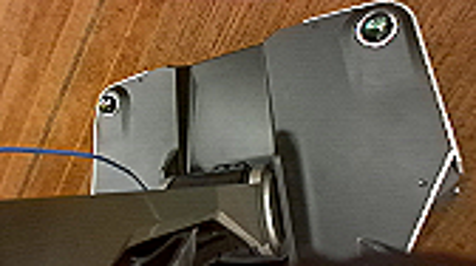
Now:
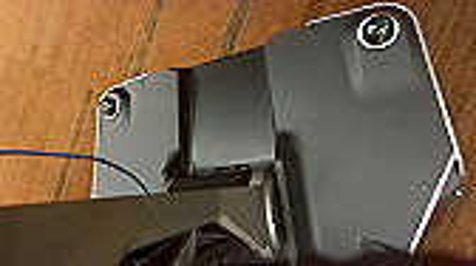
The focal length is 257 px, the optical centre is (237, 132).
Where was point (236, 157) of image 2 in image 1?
[236, 154]
